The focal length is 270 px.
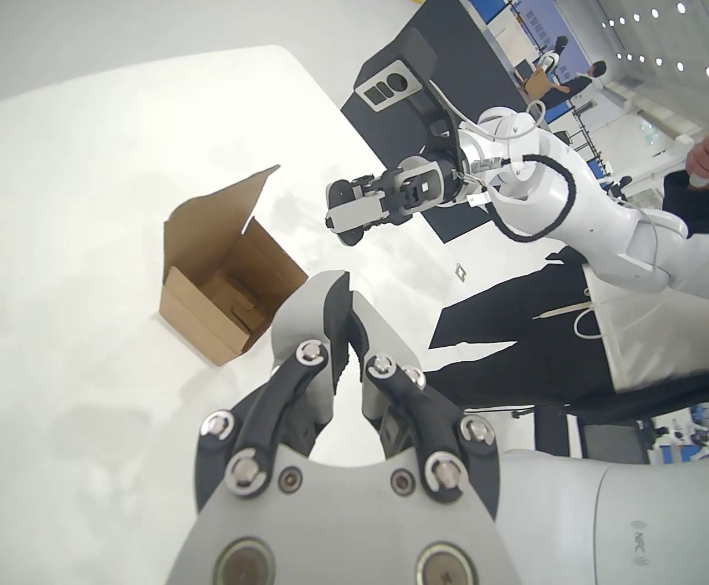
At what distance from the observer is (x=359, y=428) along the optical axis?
348 millimetres

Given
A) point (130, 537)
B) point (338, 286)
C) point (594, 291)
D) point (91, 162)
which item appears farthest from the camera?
point (594, 291)

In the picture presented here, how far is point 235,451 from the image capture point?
6.1cm

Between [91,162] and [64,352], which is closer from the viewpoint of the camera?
[64,352]

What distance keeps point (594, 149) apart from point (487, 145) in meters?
6.126

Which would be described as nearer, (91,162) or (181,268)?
(181,268)

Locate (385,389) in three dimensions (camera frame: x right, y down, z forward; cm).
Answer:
(1.2, 2.7, 7.7)

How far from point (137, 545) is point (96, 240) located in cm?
27.3

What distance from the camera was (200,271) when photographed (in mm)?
240

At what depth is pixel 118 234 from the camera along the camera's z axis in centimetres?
25.7

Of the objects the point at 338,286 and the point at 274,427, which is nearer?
the point at 274,427

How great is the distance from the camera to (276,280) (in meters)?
0.268

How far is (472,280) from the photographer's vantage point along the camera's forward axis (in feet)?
7.246

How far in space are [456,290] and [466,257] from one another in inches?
17.68

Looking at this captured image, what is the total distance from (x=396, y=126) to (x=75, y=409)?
3.846ft

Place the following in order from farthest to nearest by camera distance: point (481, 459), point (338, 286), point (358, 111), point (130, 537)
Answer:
point (358, 111) > point (130, 537) > point (338, 286) > point (481, 459)

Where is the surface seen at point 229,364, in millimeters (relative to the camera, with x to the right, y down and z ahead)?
(-125, 73, 281)

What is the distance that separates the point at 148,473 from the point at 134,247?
0.698 feet

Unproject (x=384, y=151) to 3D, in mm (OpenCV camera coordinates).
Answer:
(159, -598, 1082)

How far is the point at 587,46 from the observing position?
395.6cm

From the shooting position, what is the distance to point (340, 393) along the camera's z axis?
1.141 ft

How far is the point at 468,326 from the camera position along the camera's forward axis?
2.873 ft

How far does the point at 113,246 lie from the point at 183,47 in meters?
1.504
